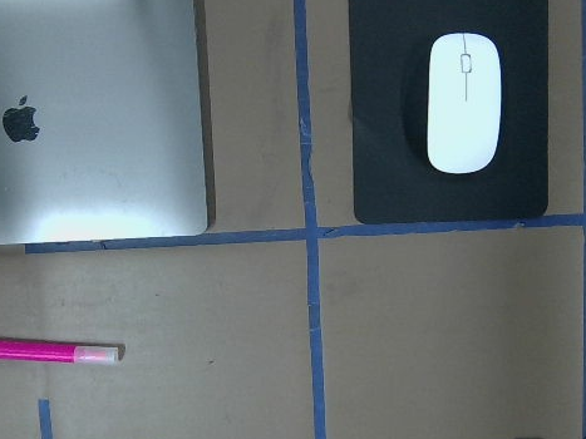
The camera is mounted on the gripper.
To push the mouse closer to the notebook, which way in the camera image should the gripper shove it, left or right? left
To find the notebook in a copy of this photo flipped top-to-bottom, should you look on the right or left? left
